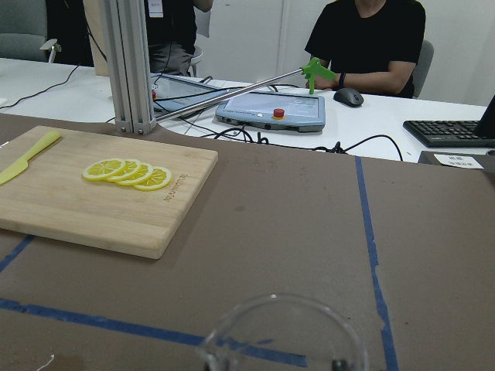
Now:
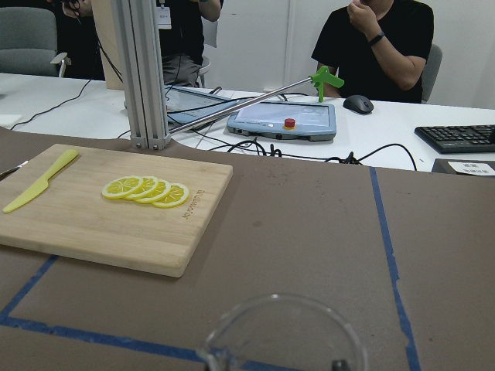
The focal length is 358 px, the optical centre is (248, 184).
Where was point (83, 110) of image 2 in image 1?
[70, 95]
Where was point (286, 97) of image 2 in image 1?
[277, 88]
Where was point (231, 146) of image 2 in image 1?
[218, 134]
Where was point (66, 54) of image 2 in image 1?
[56, 40]
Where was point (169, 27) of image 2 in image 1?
[161, 15]
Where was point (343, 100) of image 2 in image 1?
[334, 92]
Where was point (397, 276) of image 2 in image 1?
[376, 262]
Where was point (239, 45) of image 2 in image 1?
[232, 37]
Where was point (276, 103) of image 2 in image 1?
[266, 94]
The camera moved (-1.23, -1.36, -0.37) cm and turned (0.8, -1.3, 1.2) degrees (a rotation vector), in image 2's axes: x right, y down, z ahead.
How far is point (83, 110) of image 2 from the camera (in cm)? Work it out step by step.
Match in image 1: (70, 95)
Lens distortion: small
Corrected for the turn = (70, 95) rotated by (-0.8, 1.3, -1.2) degrees = (79, 105)
Parallax in y = 105 − 110 = -5 px, too small to triangulate
Depth by eye ≈ 111.7 cm
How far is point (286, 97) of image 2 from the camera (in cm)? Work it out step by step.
Match in image 1: (277, 88)
Lens distortion: small
Corrected for the turn = (277, 88) rotated by (-0.8, 1.3, -1.2) degrees = (283, 92)
Parallax in y = 92 − 97 = -5 px, too small to triangulate
Depth by eye ≈ 119.9 cm
